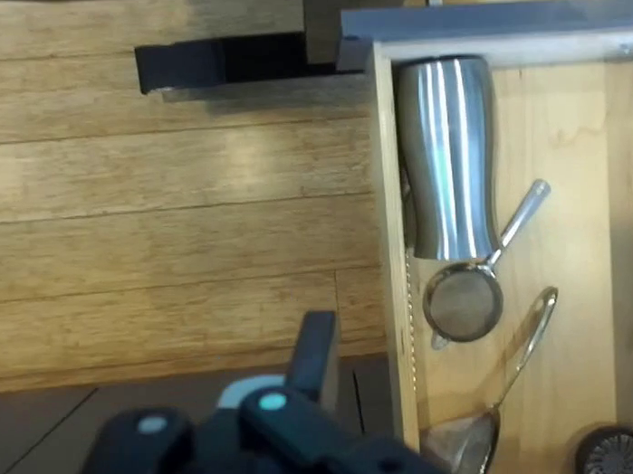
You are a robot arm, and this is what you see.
### Looking at this photo, what's the depth of the small strainer at (463, 304)?
~61.6 centimetres.

### What is the direct line distance between the surface at (472, 191) and the surface at (389, 232)?
~8.4 centimetres.

### How big is the depth gap between the surface at (82, 265) and the surface at (455, 205)?
~78.7 centimetres.

